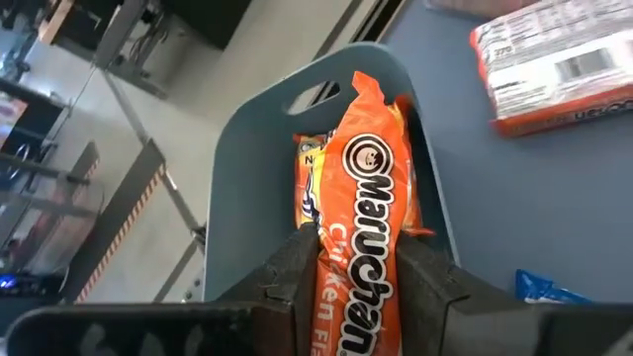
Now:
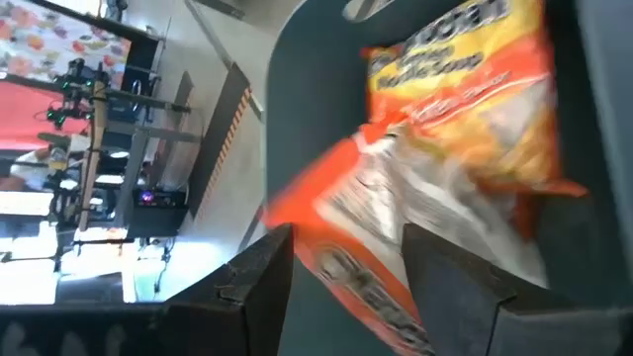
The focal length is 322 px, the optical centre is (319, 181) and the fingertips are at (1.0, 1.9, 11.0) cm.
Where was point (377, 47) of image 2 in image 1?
[304, 135]
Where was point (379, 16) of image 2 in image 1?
[306, 113]
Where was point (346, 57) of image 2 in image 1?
[281, 139]
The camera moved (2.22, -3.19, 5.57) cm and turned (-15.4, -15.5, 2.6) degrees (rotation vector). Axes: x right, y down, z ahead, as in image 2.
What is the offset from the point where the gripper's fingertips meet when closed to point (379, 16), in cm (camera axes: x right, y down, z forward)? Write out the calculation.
Same point in image 1: (306, 113)
Lens distortion: small
Corrected for the turn = (306, 113) rotated by (15.4, 15.5, -2.6) degrees = (393, 9)
Disparity in x = 393 - 379 = 14 px
Pixels from centre = 393 - 319 = 74 px
Depth = (focal length * move right - pixels from centre * move ahead) / disparity = (322 * 2.22 - 74 * 5.57) / 14 = (714.84 - 412.18) / 14 = 302.66 / 14 = 21.6 cm
Right of the camera ~ 4.1 cm
Down from the camera ~ -11.2 cm
Offset = (right, down, depth) - fingertips = (4.1, -11.2, 21.6) - (1.0, 1.9, 11.0) = (3.1, -13.1, 10.6) cm
Between the fingers? no
